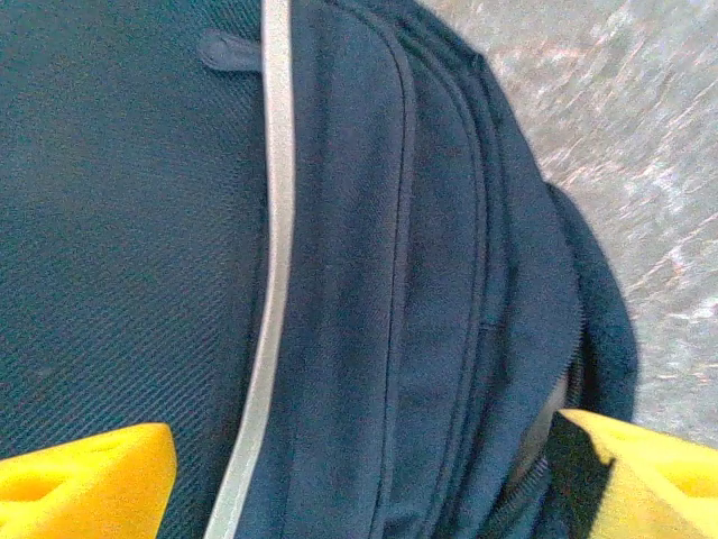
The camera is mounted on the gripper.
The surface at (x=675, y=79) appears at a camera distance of 0.233 m.
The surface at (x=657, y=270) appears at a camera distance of 0.222 m.
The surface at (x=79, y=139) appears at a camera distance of 0.151 m.
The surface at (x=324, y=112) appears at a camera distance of 0.152 m.
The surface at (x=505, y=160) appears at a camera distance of 0.165 m.
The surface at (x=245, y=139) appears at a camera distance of 0.156 m.
